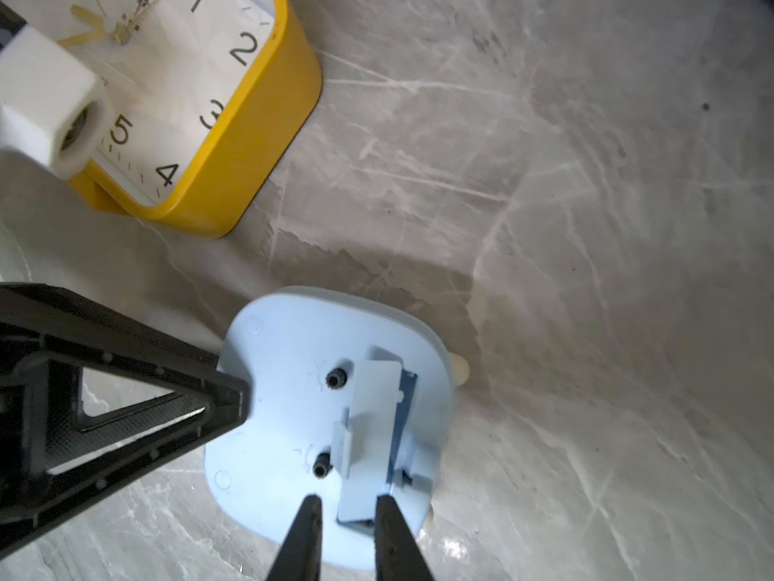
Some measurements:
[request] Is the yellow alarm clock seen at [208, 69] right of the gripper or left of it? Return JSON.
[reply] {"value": "left"}
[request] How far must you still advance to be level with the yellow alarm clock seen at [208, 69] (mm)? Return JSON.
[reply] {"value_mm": 107}
